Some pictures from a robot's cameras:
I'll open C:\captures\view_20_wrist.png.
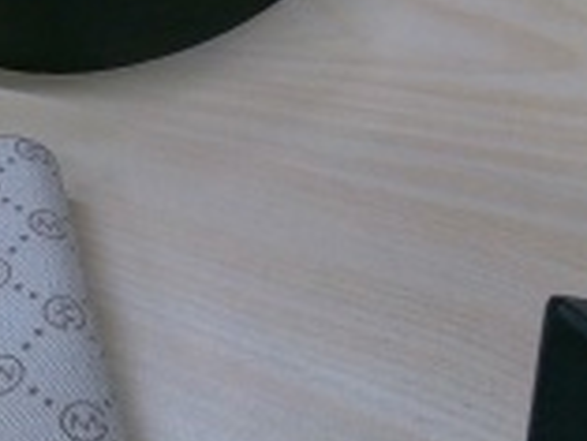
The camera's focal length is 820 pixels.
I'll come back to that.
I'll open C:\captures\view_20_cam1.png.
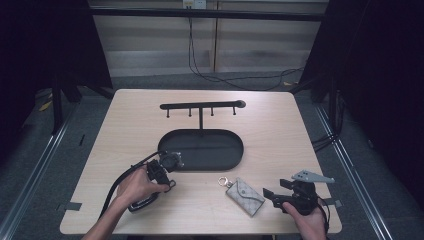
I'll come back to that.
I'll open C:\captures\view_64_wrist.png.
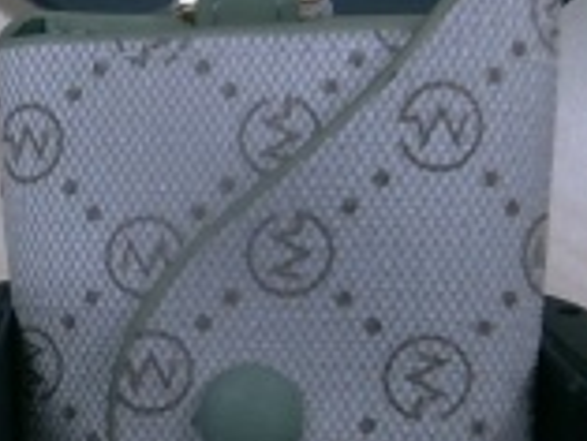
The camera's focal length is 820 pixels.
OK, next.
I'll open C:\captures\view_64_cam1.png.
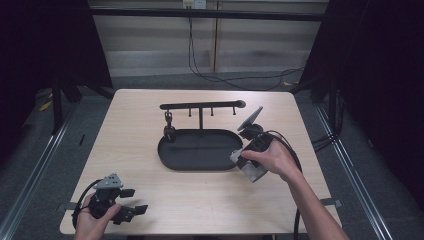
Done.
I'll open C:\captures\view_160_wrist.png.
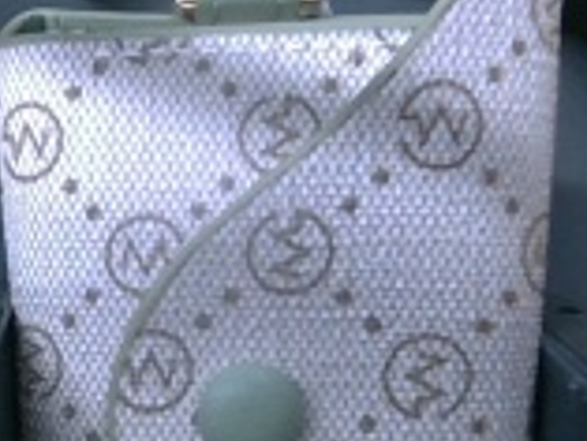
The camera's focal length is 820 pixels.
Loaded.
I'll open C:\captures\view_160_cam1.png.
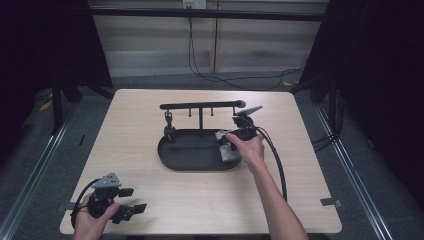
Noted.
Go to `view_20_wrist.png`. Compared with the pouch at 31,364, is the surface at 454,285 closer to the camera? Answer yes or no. no
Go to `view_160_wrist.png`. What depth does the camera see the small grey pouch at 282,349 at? Approximately 8 cm.
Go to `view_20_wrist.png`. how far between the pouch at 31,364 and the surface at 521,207 Approximately 11 cm.
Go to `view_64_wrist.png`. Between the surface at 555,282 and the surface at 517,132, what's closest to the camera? The surface at 517,132 is nearer the lens.
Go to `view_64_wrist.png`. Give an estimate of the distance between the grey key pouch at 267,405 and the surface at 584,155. roughly 13 cm
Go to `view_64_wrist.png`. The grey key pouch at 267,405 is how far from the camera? 8 cm.
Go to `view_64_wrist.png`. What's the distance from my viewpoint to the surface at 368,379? Estimated at 8 cm.
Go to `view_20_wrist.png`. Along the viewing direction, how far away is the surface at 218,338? Approximately 17 cm.
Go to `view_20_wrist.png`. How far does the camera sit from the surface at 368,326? It's roughly 17 cm from the lens.
